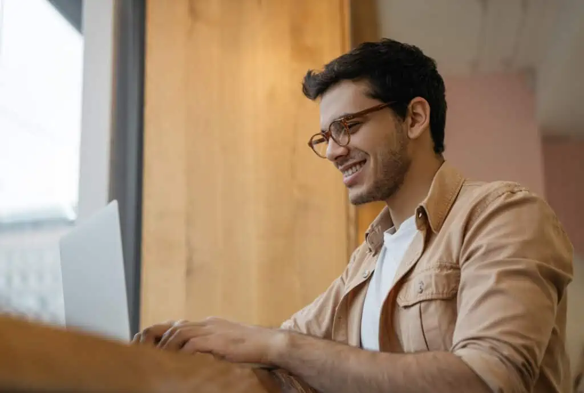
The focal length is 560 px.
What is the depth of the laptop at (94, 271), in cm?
83.7
